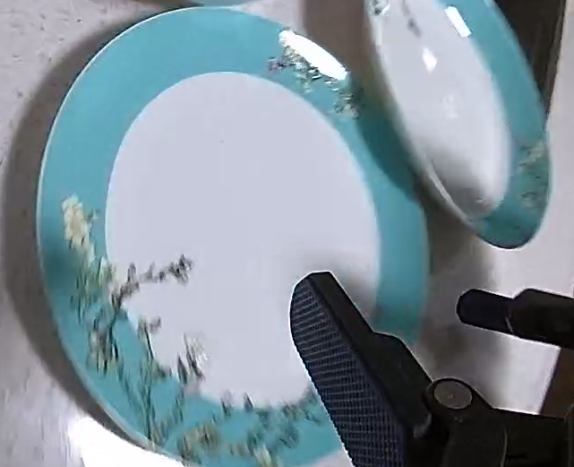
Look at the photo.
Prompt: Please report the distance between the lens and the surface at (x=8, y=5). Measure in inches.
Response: 7.7 in

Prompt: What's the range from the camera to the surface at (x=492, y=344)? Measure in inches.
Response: 15.6 in

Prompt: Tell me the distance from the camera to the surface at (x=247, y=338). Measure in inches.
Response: 9.8 in

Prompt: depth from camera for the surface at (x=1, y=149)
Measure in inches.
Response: 7.2 in

